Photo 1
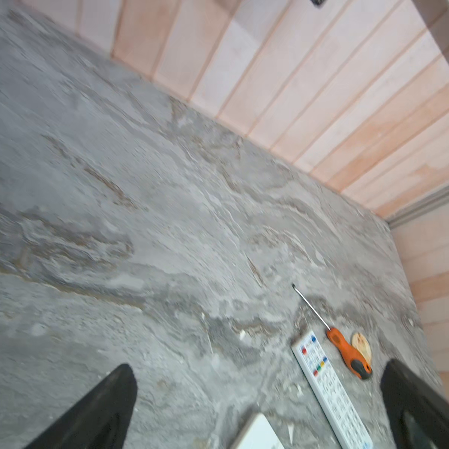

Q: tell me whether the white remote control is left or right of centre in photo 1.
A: right
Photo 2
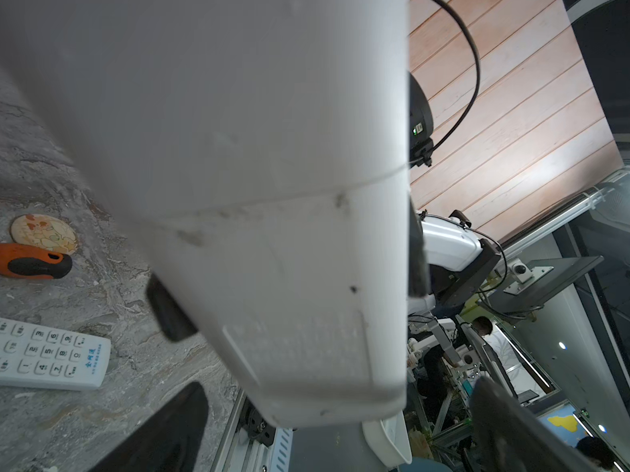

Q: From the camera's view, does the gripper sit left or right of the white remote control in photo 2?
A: right
